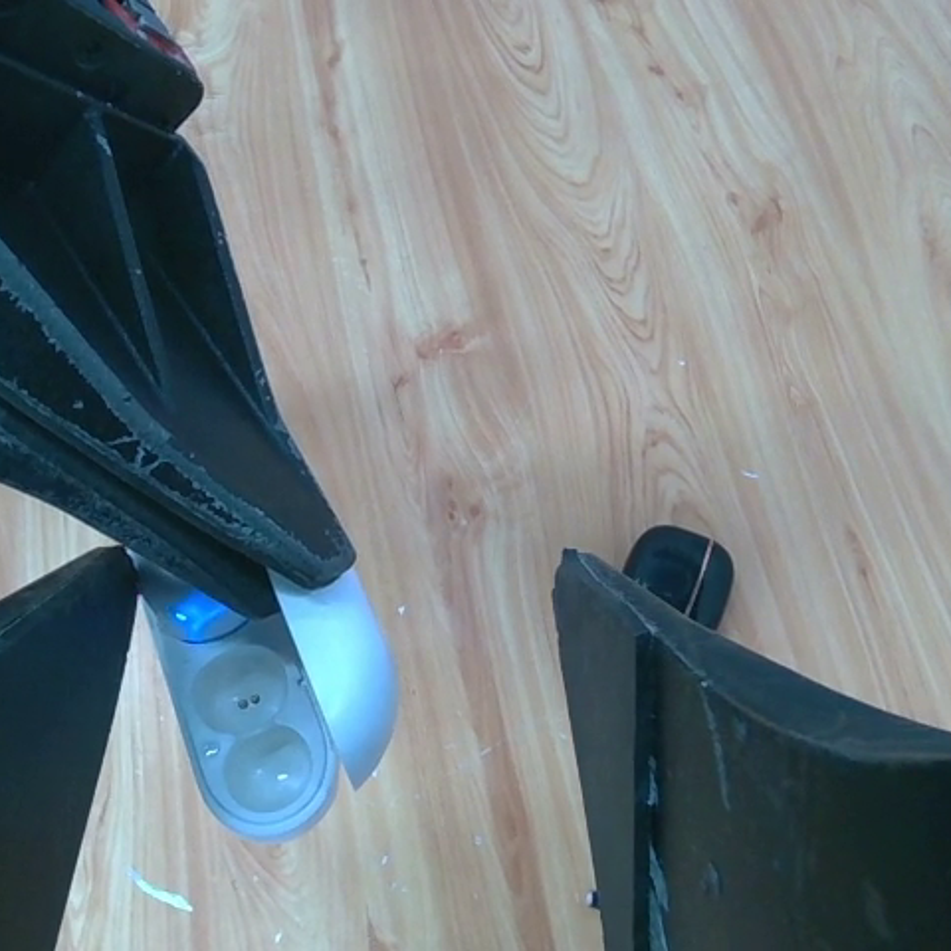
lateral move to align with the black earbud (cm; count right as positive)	+13.7
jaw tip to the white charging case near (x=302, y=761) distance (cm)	3.2
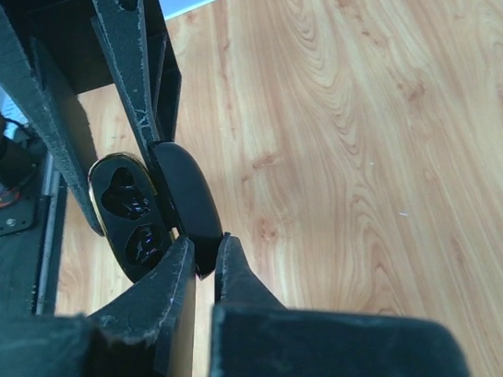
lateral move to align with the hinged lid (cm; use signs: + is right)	-0.5
